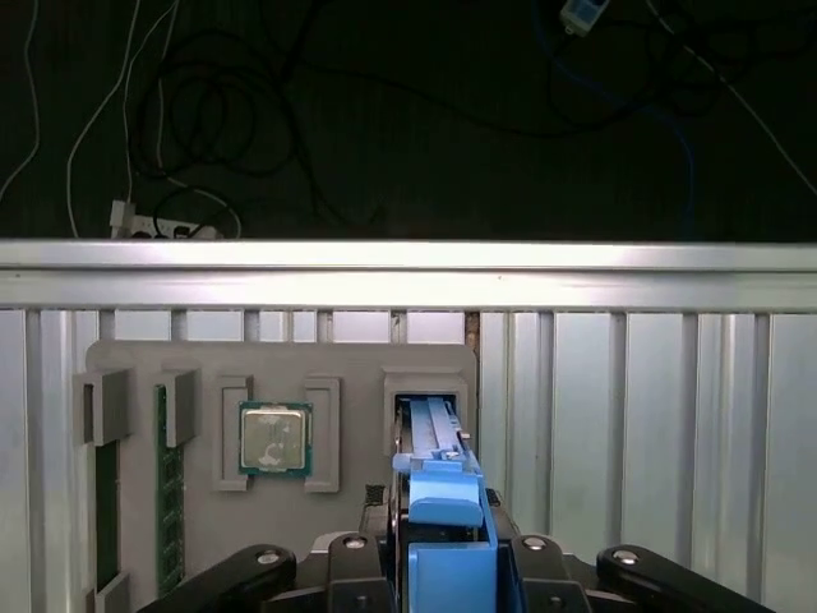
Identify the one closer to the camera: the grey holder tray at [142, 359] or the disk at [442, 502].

the disk

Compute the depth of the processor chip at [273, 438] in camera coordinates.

0.256 m

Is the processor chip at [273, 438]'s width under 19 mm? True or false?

false

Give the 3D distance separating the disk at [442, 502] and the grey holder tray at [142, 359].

0.206 m

